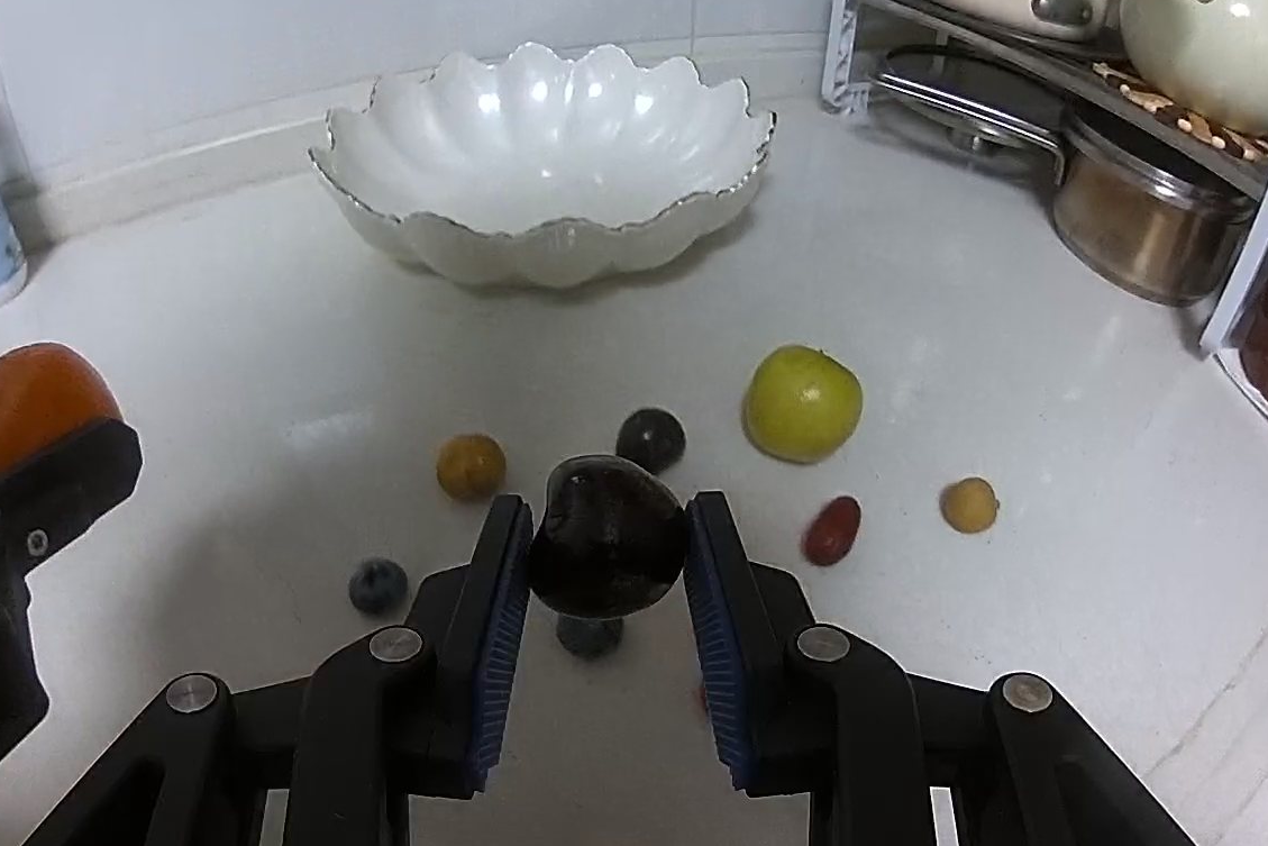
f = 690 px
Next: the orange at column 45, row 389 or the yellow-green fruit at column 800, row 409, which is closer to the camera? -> the orange
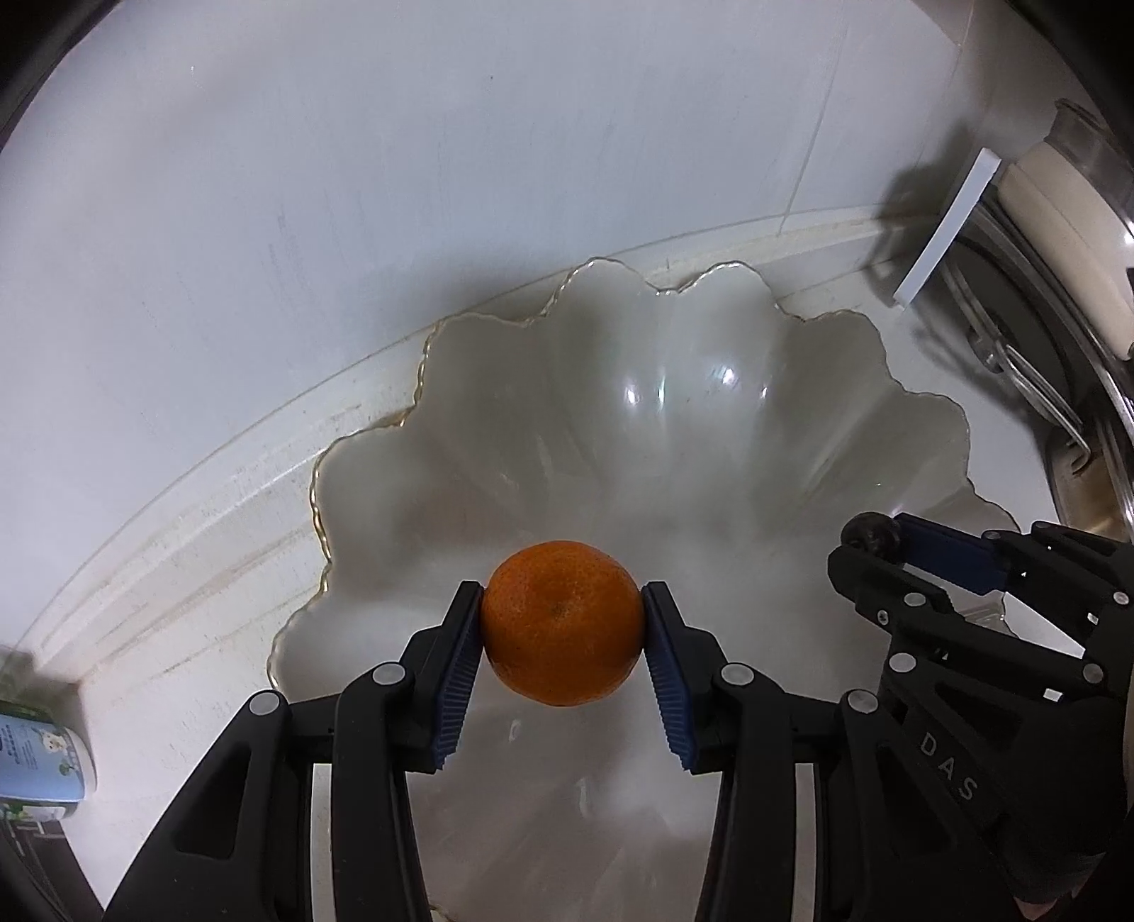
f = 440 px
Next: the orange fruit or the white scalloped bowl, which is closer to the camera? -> the orange fruit
